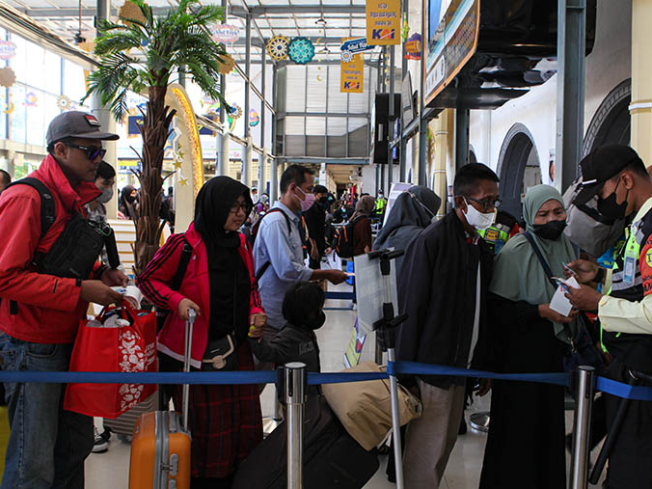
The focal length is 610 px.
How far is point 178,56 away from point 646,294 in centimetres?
489

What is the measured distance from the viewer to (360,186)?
37.3 meters

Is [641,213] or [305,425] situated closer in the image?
[641,213]

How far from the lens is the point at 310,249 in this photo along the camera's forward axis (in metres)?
7.38

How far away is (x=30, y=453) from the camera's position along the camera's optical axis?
2346 mm

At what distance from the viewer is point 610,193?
7.55 feet

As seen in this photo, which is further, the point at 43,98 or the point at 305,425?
the point at 43,98

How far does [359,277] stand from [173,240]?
972 millimetres

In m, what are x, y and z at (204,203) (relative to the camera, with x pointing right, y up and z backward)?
(-0.56, 0.19, -2.86)

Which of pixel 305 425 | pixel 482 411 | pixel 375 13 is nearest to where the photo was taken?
pixel 305 425

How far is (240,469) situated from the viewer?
2.76m

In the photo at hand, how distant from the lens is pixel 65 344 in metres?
2.49

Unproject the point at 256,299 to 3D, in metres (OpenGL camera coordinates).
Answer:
(-0.36, -0.28, -3.18)

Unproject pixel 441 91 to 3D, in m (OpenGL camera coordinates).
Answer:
(1.40, 1.86, -7.35)

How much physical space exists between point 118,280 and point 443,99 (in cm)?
624

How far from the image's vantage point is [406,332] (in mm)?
2708

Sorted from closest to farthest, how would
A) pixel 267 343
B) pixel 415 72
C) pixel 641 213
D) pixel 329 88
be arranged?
1. pixel 641 213
2. pixel 267 343
3. pixel 415 72
4. pixel 329 88

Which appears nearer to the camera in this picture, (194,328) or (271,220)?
(194,328)

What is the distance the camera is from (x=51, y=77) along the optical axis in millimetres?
21041

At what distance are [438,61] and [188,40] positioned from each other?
3.26 metres

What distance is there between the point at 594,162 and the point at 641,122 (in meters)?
2.97

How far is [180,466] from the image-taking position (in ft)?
8.14

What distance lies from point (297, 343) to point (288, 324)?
4.9 inches
